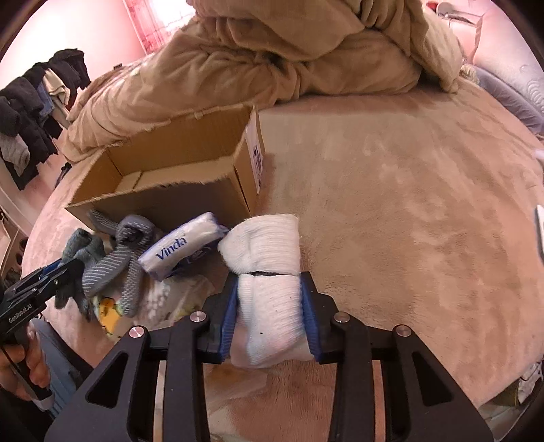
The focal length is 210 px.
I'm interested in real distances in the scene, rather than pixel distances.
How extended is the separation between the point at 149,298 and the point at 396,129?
0.357 meters

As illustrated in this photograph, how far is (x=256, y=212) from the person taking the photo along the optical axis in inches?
7.76

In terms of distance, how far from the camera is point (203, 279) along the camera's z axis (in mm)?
152

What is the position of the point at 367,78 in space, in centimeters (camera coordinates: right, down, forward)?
(19.4, -28.3, 30.4)

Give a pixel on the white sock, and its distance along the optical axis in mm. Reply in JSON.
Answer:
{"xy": [265, 272], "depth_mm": 108}

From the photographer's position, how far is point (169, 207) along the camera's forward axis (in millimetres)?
160

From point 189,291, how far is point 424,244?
0.193m

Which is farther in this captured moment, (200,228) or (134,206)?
(134,206)

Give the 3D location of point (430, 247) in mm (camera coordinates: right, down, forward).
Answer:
(136, 21, 136)

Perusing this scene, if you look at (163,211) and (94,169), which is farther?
(94,169)

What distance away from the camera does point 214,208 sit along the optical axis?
0.158m

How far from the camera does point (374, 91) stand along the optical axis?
0.330 m

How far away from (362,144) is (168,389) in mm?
280

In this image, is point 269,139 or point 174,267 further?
point 269,139

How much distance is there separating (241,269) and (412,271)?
0.127 metres

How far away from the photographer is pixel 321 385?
106 millimetres

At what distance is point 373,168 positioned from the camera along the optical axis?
0.663 ft

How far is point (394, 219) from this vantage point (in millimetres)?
161
